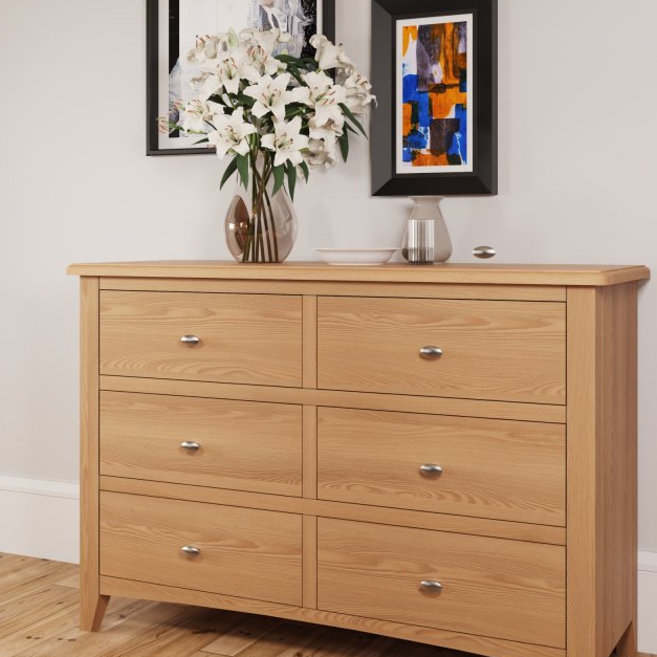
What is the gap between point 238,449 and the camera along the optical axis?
8.17ft

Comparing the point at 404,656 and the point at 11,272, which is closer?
the point at 404,656

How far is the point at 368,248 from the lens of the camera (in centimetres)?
254

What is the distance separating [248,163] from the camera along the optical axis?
111 inches

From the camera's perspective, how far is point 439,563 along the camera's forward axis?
2284 millimetres

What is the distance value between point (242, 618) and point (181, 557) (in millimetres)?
310

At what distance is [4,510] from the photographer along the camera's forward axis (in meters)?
3.40

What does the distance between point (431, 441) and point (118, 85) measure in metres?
1.56

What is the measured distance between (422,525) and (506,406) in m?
0.33

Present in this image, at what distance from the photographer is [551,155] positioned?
103 inches

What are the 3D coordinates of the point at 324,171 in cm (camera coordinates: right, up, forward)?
(-1, 43, 289)

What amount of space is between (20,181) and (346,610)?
1.77 m

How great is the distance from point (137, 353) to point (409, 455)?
74cm

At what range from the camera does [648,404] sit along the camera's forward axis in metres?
2.54

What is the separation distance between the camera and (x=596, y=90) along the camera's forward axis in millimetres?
2560

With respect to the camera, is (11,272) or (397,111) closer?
(397,111)

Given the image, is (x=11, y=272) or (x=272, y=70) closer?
(x=272, y=70)

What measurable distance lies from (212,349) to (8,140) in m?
1.28

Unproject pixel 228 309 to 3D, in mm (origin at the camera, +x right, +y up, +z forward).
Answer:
(-232, 44, 2480)

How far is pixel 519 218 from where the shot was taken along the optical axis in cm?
266

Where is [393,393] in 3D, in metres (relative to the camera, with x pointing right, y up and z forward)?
(0.14, -0.14, 2.31)
